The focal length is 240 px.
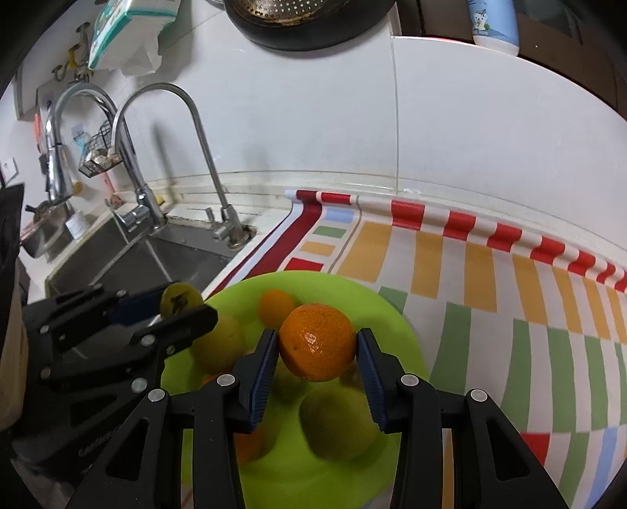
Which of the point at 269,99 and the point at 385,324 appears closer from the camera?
the point at 385,324

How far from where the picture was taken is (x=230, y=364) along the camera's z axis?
0.532ft

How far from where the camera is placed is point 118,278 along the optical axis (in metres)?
0.355

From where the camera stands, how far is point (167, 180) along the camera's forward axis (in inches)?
19.43

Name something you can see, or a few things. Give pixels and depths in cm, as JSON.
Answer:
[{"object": "orange", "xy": [317, 341], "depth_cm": 10.7}, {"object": "striped cloth", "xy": [490, 282], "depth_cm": 21.6}, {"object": "yellow-green apple", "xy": [337, 421], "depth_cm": 10.9}, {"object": "tomato", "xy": [181, 299], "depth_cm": 12.5}]

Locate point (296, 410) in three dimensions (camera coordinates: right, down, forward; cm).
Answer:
(-1.5, 10.3, 15.4)

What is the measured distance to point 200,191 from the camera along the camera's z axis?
1.476 feet

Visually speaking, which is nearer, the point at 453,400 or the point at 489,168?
the point at 453,400

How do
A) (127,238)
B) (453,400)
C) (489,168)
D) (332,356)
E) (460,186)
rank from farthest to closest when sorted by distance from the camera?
(127,238) > (460,186) > (489,168) > (332,356) > (453,400)

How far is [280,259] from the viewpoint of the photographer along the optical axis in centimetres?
28.9

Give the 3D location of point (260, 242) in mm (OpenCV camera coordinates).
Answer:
(-78, -38, 327)

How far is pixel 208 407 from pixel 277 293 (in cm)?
14.1

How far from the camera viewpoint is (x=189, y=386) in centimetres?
16.6

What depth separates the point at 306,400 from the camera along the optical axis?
12.6cm

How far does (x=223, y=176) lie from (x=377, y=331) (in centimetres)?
39.0

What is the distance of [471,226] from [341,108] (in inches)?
8.45

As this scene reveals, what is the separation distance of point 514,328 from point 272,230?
12.98 inches

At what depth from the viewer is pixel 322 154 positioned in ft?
1.004
